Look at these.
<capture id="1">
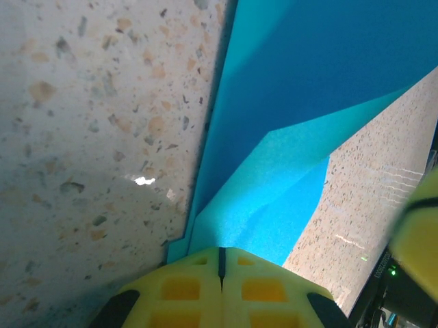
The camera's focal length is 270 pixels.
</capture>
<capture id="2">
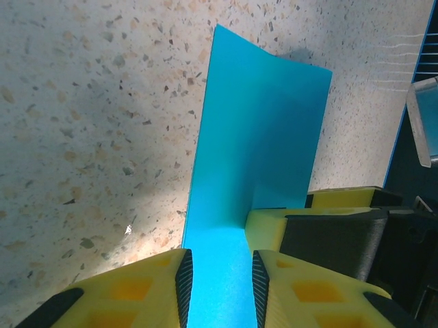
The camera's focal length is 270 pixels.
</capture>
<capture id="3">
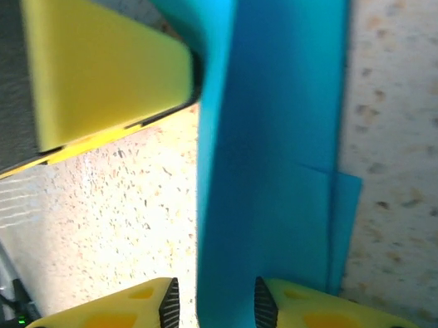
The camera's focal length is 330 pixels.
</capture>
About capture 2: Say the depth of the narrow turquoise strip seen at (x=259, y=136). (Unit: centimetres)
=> 14.2 cm
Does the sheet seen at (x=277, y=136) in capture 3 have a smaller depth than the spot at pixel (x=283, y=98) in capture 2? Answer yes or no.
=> Yes
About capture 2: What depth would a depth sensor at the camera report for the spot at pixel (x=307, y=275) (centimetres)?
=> 7.0 cm
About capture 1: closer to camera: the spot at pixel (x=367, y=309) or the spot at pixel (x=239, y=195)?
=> The spot at pixel (x=239, y=195)
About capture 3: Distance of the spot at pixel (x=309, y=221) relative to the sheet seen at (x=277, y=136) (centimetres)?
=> 2.3 cm
